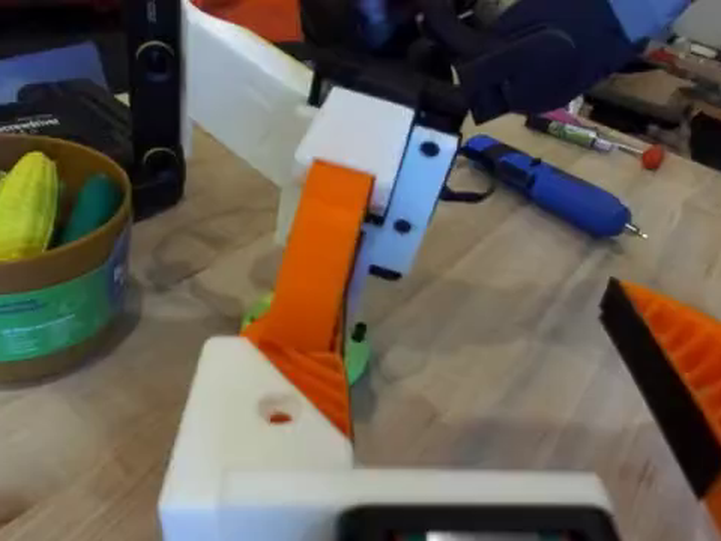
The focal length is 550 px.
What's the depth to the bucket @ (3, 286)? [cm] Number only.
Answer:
26.2
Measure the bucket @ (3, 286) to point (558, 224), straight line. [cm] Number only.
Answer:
51.9
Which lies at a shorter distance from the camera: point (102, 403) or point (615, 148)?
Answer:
point (102, 403)
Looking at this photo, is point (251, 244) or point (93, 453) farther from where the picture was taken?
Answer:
point (251, 244)
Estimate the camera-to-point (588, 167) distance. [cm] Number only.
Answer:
74.3
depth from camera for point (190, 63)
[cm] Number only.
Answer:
27.7
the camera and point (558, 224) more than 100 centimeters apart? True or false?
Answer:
False
